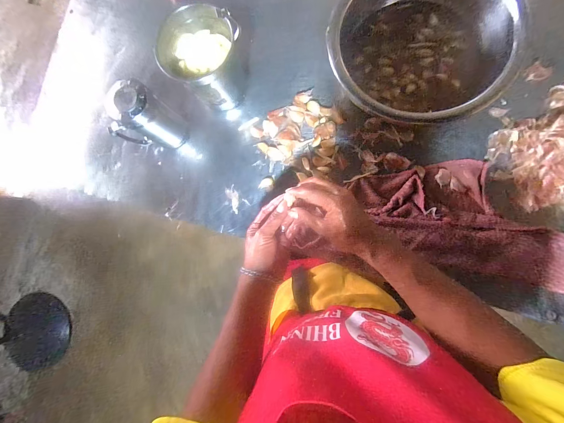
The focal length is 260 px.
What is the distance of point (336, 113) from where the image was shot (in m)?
0.501

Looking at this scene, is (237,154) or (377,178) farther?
(237,154)

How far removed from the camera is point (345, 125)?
19.68 inches

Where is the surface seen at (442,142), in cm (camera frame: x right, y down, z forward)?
(30.3, -13.0, 48.4)

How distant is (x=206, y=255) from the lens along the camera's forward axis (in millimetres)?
1450

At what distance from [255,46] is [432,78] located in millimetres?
357

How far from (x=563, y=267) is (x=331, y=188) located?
426 millimetres

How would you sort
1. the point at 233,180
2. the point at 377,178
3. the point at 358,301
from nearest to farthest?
the point at 358,301, the point at 377,178, the point at 233,180

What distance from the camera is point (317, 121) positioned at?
50.6cm

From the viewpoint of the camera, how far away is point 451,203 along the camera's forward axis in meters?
0.458

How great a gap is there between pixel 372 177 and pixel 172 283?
1291 mm

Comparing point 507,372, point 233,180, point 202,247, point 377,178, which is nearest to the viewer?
point 507,372

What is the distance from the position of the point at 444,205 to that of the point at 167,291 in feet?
4.587

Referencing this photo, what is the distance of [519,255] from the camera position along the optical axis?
1.441 ft

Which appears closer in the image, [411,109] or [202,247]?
[411,109]

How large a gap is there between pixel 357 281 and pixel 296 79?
16.89 inches

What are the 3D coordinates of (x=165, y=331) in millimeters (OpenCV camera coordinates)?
(-622, 644, 1370)

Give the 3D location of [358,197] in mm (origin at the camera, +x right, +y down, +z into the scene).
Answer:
(144, -27, 483)

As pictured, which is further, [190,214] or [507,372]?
[190,214]

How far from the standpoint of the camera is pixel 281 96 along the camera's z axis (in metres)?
0.536

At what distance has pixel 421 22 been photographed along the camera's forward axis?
1.518 ft

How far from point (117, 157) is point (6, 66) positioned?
185.7cm

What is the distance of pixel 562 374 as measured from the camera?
0.815 ft
